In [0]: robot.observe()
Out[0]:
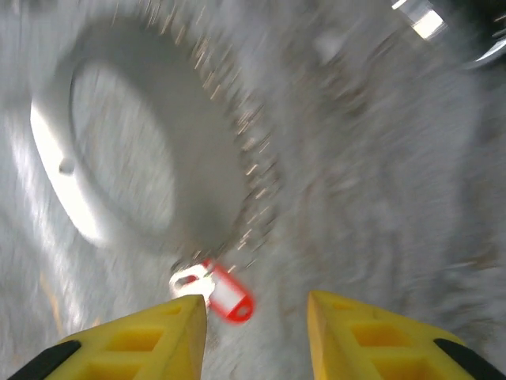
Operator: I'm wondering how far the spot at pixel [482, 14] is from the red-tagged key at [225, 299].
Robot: 0.293 meters
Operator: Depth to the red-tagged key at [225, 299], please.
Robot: 0.194 meters
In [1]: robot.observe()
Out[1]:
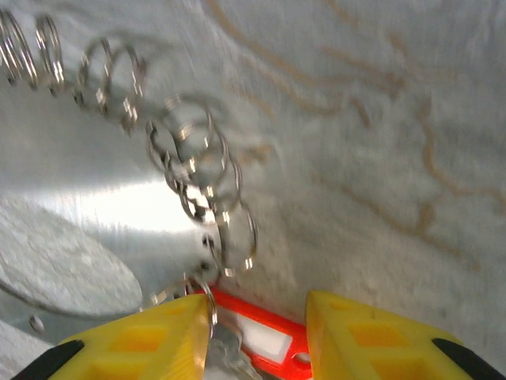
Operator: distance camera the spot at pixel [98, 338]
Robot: 0.066 meters
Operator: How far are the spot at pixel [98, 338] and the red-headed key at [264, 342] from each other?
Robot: 0.056 meters
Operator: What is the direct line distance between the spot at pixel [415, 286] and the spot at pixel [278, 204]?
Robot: 0.043 meters
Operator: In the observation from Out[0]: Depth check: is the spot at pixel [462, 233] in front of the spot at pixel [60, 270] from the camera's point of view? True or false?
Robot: false
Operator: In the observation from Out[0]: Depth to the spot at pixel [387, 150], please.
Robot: 0.229 meters
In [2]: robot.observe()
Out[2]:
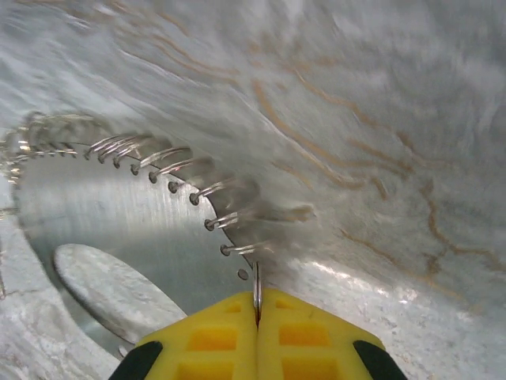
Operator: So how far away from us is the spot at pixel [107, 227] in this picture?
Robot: 0.157 meters
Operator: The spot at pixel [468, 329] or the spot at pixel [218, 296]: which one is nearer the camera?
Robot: the spot at pixel [468, 329]
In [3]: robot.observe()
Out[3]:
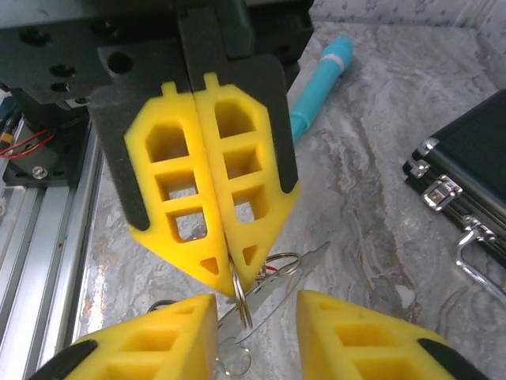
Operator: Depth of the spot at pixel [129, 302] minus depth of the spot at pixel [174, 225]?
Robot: 0.167 meters
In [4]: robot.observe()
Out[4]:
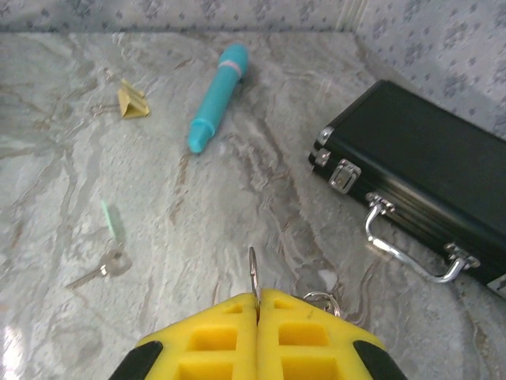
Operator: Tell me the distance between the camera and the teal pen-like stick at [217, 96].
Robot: 0.417 meters
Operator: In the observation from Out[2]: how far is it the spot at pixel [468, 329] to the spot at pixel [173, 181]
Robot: 0.120 meters
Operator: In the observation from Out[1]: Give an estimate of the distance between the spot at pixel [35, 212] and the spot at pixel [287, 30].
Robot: 0.120 meters
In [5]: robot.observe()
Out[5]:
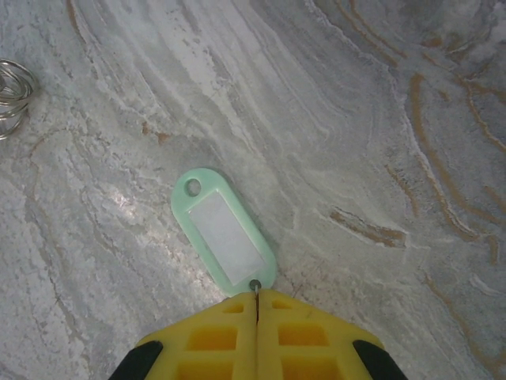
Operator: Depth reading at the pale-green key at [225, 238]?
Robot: 0.107 meters
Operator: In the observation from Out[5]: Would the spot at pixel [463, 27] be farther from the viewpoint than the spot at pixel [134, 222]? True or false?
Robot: false
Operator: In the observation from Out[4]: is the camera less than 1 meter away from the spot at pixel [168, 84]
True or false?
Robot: true
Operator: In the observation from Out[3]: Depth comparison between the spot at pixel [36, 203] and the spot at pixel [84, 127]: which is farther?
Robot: the spot at pixel [84, 127]
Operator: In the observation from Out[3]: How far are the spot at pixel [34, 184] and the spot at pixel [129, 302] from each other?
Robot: 0.165 meters
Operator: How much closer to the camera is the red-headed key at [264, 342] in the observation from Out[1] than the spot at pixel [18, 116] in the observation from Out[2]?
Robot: 0.065 meters
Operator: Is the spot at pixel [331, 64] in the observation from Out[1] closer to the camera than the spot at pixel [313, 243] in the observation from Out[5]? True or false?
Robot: true
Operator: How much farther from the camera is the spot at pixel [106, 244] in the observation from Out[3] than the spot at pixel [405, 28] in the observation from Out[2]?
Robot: 0.200 meters
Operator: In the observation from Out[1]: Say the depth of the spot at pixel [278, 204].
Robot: 0.090 meters
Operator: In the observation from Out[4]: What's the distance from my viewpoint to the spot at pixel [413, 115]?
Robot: 0.409 meters
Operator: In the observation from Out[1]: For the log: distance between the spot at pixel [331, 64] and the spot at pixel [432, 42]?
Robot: 0.022 meters
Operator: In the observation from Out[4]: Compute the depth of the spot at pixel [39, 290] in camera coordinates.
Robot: 0.249 meters
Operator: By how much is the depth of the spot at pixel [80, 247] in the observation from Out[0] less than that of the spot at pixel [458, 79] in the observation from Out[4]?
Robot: 0.385 meters
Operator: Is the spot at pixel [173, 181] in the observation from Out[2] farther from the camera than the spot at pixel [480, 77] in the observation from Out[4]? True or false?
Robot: false
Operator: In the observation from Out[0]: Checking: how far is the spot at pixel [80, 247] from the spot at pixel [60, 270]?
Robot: 0.017 meters
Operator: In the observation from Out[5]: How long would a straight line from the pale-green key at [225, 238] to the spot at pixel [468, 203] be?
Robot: 0.077 meters
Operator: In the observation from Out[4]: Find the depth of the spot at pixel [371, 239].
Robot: 0.338 meters
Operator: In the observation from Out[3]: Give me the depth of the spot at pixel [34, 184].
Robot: 0.313 meters
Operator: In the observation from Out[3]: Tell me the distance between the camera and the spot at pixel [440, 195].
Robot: 0.328 meters
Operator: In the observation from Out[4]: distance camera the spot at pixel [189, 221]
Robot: 0.317 meters
